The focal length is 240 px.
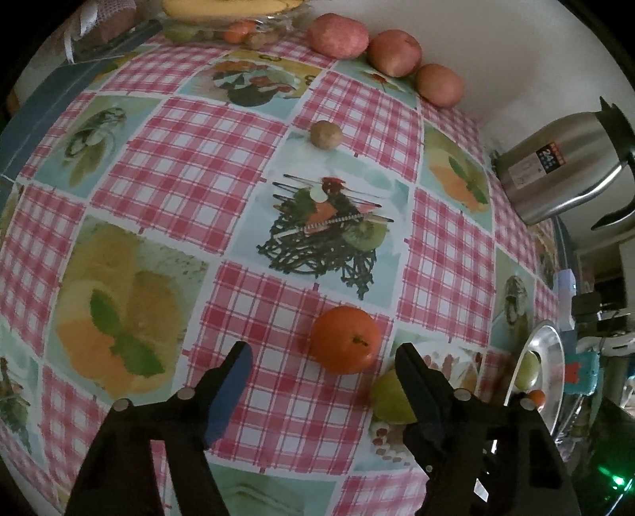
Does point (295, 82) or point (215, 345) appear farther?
point (295, 82)

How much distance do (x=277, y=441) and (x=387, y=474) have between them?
0.324 feet

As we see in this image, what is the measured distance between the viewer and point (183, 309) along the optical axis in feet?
0.425

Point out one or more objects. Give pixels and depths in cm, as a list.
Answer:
- orange mandarin (344, 340): 12.5 cm

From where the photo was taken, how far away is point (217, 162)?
0.152 metres

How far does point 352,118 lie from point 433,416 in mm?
239

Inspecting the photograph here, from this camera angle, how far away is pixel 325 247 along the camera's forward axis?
0.541ft

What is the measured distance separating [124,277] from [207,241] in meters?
0.063

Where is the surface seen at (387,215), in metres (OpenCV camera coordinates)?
(0.052, -0.051, 0.186)

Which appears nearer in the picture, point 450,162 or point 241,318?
point 241,318

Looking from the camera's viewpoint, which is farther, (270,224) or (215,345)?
(270,224)

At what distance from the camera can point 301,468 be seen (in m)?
0.129

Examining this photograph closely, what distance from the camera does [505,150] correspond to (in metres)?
0.321

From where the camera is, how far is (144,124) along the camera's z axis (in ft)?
0.446

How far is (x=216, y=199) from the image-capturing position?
14.8cm

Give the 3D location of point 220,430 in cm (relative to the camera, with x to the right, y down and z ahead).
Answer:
(-3.5, 5.1, 6.6)

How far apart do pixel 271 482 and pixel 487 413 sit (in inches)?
5.63

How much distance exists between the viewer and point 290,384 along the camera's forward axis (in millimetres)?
141
